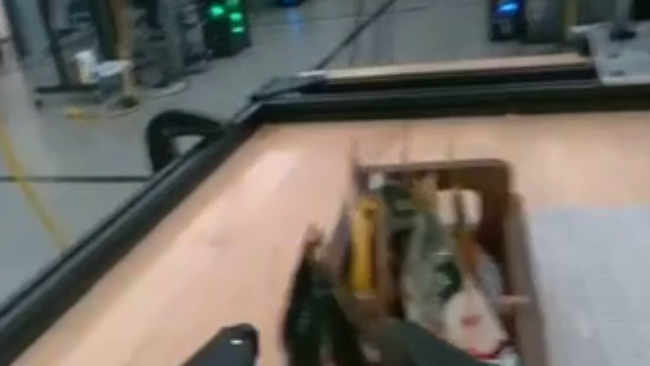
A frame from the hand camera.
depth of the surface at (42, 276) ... 33.4 cm
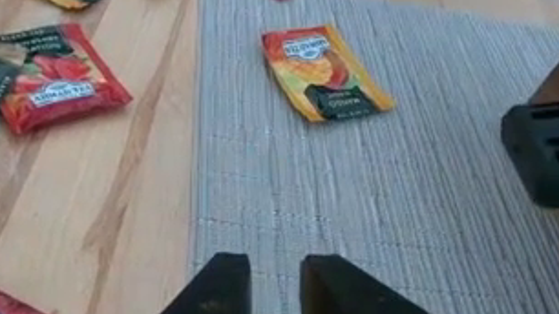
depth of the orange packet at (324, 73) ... 36.3 cm
